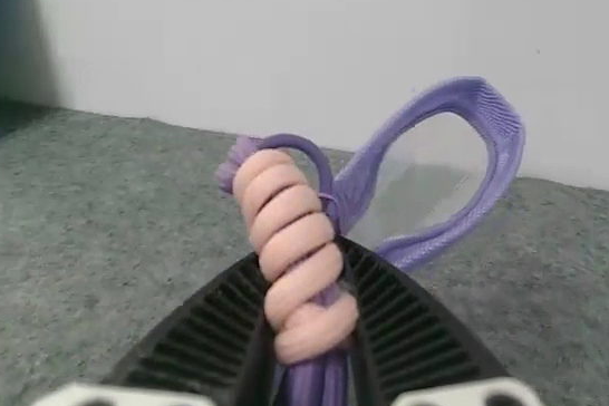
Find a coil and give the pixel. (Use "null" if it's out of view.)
column 299, row 258
